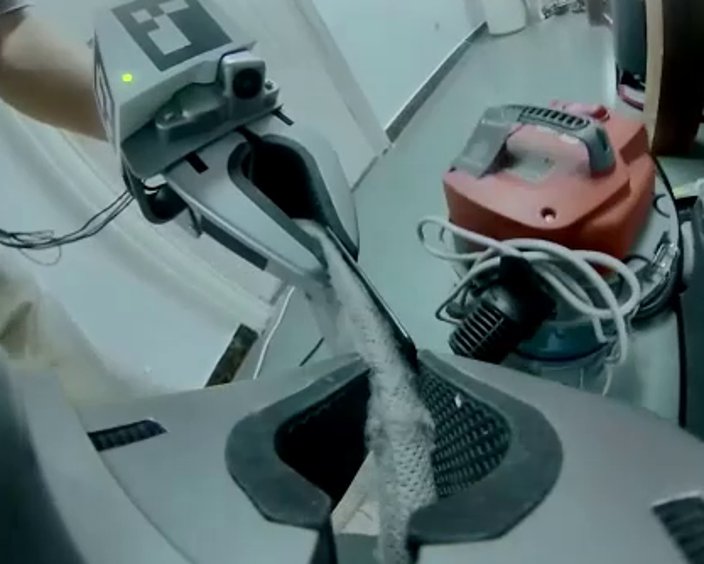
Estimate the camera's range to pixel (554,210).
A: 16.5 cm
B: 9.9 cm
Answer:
A: 16.5 cm
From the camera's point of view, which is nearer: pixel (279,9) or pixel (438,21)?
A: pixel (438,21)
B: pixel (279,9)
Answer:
B: pixel (279,9)
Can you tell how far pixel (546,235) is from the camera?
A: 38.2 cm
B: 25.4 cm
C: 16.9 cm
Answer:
C: 16.9 cm
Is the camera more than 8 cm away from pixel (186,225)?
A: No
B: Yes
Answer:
B: Yes
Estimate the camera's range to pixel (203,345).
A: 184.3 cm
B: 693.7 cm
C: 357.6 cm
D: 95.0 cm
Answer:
D: 95.0 cm
